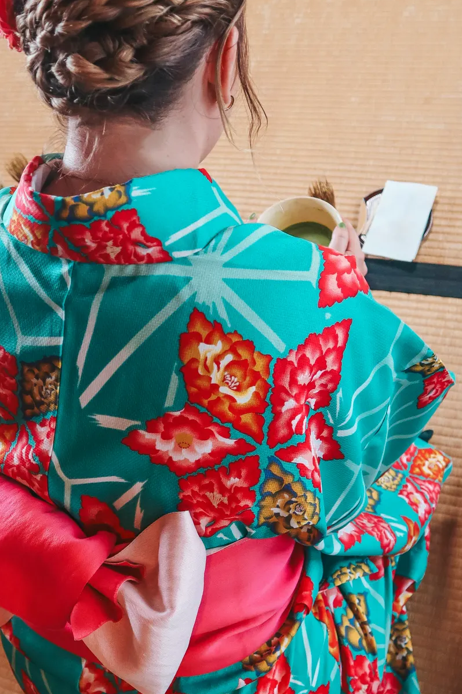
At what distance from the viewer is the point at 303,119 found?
1990mm

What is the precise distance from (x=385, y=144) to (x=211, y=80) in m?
1.16

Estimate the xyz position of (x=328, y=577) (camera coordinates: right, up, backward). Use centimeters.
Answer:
(16, -38, -118)

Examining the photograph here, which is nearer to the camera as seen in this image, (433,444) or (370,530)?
(370,530)

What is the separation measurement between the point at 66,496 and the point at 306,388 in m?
0.33

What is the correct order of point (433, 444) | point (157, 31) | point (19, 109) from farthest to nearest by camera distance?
point (19, 109), point (433, 444), point (157, 31)

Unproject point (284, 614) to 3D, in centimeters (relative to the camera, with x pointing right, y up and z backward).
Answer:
(8, -40, -108)

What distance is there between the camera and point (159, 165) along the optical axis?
82 cm

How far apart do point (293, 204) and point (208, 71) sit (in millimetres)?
736

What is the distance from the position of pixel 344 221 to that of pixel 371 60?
816 millimetres

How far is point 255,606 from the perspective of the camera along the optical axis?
99cm

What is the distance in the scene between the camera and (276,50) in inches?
83.0

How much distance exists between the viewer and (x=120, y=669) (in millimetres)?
884

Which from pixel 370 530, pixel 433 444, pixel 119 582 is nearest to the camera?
pixel 119 582

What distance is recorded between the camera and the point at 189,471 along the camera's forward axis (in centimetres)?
82

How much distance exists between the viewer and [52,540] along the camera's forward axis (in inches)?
32.9

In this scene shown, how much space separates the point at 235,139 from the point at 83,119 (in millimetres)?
1312

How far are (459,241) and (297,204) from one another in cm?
46

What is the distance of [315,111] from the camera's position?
1987mm

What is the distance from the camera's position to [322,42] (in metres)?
2.08

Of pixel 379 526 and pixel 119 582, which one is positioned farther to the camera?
pixel 379 526

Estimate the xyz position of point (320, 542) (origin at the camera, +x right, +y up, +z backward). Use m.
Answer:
(0.14, -0.30, -1.07)
